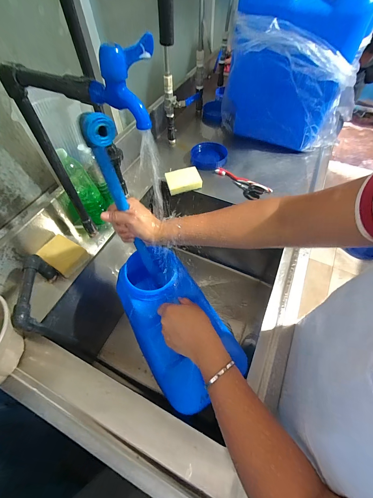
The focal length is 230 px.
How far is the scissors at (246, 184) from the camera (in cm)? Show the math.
Edge pixels: (214, 169), (270, 193)
Physical size across the line of sight: about 18.9 cm
Size in pixels = sqrt((270 - 214)^2 + (193 - 169)^2) = 61 px
Depth = focal length * physical size / size in pixels = 230 * 18.9 / 61 = 71.3 cm
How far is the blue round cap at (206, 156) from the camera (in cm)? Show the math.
Edge pixels: (190, 155), (227, 155)
Physical size across the line of sight: about 12.7 cm
Size in pixels = 227 - 190 = 37 px
Depth = focal length * physical size / size in pixels = 230 * 12.7 / 37 = 78.9 cm
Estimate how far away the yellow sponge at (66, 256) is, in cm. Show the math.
Edge pixels: (47, 241), (80, 267)
Physical size across the line of sight: about 10.1 cm
Size in pixels = sqrt((80 - 47)^2 + (267 - 241)^2) = 42 px
Depth = focal length * physical size / size in pixels = 230 * 10.1 / 42 = 55.3 cm
